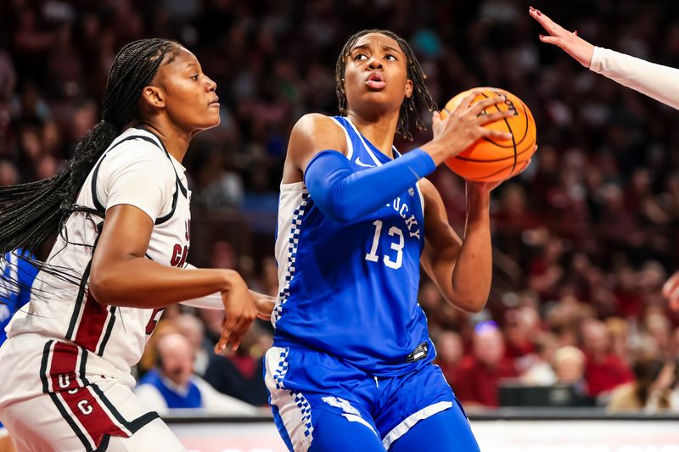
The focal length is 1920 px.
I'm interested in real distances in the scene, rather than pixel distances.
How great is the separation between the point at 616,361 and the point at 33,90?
6.70 m

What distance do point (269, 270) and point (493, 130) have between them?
479 inches

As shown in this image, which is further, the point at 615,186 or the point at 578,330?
the point at 615,186

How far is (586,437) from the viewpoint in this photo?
1132 centimetres

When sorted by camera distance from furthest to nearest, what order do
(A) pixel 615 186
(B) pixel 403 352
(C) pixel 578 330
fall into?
1. (A) pixel 615 186
2. (C) pixel 578 330
3. (B) pixel 403 352

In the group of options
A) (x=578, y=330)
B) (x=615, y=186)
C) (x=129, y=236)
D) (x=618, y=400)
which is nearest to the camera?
(x=129, y=236)

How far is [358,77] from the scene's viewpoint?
7.05m

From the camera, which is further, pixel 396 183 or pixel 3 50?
pixel 3 50

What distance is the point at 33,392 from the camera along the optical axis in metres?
5.77

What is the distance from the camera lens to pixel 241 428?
1071 centimetres

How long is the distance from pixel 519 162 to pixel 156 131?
4.39 ft

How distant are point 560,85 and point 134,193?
26267mm

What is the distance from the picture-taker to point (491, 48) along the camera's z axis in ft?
103

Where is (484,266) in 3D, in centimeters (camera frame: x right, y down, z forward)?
(55, 16, 730)

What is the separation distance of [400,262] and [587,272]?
18.5 m

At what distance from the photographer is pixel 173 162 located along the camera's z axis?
632cm

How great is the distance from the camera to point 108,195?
19.3 feet

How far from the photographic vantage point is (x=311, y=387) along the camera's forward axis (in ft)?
20.7

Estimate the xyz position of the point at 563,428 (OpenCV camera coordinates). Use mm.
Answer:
(1328, 1200, 11336)

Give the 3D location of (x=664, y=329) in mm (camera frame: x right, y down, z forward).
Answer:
(3660, 1164, 21547)

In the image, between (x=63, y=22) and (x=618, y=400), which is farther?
(x=63, y=22)

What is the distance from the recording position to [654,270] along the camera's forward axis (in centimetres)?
2539

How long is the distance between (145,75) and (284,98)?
1843 cm
